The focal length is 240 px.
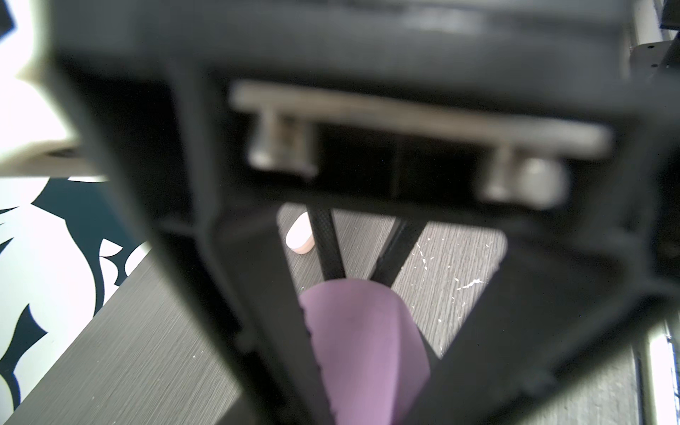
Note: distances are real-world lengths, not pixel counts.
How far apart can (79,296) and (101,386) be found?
0.681ft

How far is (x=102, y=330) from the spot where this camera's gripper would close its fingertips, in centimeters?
57.5

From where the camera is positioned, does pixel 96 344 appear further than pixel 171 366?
Yes

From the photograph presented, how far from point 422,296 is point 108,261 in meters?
0.619

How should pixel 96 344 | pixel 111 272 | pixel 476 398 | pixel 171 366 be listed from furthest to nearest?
pixel 111 272 > pixel 96 344 > pixel 171 366 > pixel 476 398

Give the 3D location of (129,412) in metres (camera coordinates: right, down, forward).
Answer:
(-0.287, 0.256, 0.310)

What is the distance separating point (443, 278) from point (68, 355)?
0.647 meters

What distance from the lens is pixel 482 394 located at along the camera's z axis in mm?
41

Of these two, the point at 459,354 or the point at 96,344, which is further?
the point at 96,344

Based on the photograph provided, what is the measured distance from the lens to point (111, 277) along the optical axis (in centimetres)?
49.5

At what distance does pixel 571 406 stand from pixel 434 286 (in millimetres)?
123

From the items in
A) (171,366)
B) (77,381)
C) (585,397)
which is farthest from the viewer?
(77,381)

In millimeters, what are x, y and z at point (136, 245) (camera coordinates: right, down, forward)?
(-467, 86, 522)

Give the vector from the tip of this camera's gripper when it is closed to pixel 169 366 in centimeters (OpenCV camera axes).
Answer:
(-24.5, 15.9, 23.2)

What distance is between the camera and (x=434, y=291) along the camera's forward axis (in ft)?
0.834

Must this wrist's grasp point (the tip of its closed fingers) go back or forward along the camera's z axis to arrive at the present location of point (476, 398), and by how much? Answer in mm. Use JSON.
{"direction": "back", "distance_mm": 53}

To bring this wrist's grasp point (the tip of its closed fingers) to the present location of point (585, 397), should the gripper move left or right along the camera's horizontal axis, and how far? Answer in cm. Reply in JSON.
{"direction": "right", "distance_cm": 17.6}

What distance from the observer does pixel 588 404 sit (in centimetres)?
17.4

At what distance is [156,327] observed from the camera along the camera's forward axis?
377 millimetres

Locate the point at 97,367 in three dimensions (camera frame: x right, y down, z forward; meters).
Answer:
(-0.400, 0.244, 0.377)

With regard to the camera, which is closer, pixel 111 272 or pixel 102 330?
pixel 102 330

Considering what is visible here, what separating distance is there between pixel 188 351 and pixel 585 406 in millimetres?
429

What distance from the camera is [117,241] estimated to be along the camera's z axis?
1.625 feet

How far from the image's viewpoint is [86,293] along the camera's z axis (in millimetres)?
468

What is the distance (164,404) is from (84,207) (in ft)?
1.277

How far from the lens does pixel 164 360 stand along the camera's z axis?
0.336m

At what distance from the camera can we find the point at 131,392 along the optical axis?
1.071 ft
